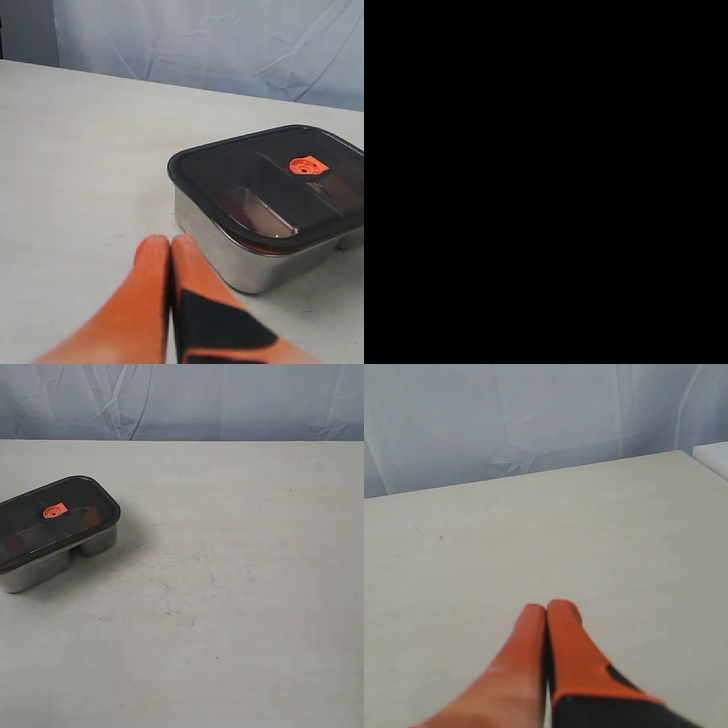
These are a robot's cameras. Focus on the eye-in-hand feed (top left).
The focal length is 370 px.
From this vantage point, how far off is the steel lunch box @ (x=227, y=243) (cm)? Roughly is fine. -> 29 centimetres
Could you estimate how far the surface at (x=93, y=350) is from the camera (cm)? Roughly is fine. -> 6 centimetres
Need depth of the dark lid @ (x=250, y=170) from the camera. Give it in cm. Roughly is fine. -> 35 centimetres
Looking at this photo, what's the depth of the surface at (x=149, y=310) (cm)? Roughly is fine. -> 8 centimetres
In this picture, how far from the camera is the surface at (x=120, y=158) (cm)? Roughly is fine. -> 46 centimetres
